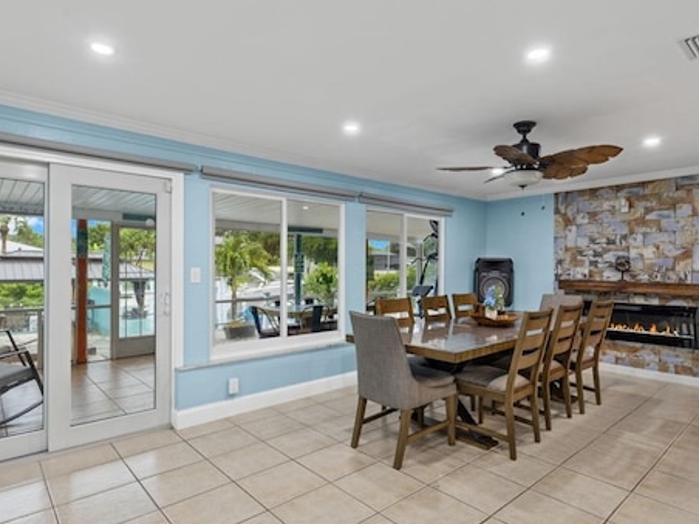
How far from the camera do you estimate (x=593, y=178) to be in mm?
5279

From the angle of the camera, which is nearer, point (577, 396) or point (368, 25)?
point (368, 25)

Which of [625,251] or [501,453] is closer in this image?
[501,453]

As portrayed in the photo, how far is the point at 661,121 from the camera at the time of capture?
3.23m

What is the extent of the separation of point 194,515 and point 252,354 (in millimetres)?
1870

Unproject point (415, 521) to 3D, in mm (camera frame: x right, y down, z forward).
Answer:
(352, 1380, 2241)

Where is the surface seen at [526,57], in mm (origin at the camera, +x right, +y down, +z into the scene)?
(940, -1075, 2288)

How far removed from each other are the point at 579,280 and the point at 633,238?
0.82 meters

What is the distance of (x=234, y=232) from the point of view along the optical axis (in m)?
4.25

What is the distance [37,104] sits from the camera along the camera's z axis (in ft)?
9.84

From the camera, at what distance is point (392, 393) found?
114 inches

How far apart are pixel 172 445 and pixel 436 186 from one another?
4276mm

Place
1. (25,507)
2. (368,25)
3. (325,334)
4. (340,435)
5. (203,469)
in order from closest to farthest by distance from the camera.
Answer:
(368,25) → (25,507) → (203,469) → (340,435) → (325,334)

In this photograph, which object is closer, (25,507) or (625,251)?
(25,507)

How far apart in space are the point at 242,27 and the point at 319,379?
347 centimetres

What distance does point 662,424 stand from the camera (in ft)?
11.7

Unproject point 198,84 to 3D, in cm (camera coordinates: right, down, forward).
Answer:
(-92, -109, 275)

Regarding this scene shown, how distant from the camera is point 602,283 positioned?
5.40m

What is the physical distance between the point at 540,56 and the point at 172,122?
263cm

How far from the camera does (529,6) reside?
185 cm

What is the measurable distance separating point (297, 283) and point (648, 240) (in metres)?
4.25

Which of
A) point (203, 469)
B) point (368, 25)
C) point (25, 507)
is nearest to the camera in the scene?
point (368, 25)

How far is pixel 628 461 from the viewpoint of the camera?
2886mm
